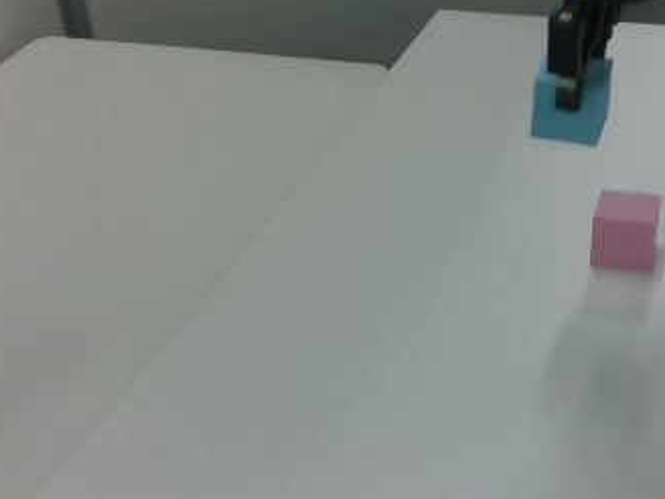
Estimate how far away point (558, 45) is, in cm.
103.1
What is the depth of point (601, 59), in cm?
112.5
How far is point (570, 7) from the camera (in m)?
1.023
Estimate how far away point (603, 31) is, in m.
1.111
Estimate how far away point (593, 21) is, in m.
1.050
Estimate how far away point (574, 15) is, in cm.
101.9
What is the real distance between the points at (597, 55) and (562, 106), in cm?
7.1
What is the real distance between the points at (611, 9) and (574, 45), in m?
0.080
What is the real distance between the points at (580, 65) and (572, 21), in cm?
5.8
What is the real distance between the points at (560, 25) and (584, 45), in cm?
4.8
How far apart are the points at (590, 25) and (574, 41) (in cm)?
4.2
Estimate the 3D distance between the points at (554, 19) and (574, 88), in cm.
7.9
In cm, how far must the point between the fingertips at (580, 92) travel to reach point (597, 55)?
3.7
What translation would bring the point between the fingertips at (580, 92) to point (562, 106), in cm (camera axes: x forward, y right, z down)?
-3.0, -2.1, 1.9
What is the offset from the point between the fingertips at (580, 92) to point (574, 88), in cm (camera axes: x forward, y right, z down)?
-4.6, -1.3, 0.6
